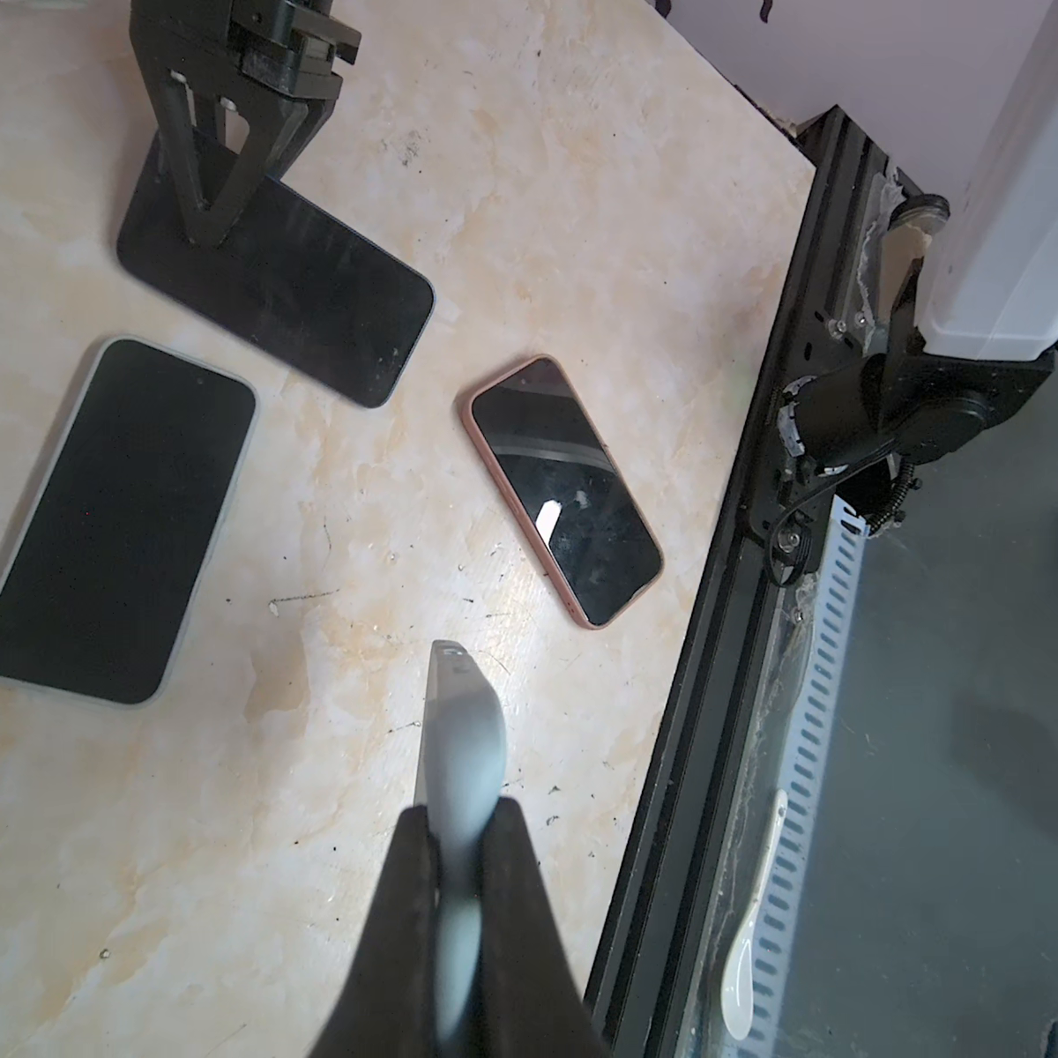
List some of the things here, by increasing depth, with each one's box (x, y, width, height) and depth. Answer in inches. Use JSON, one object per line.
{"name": "black smartphone", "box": [116, 135, 318, 272], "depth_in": 12.4}
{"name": "white plastic spoon", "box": [721, 788, 66, 252], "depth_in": 13.2}
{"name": "pink-framed smartphone", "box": [458, 356, 205, 274], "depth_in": 13.8}

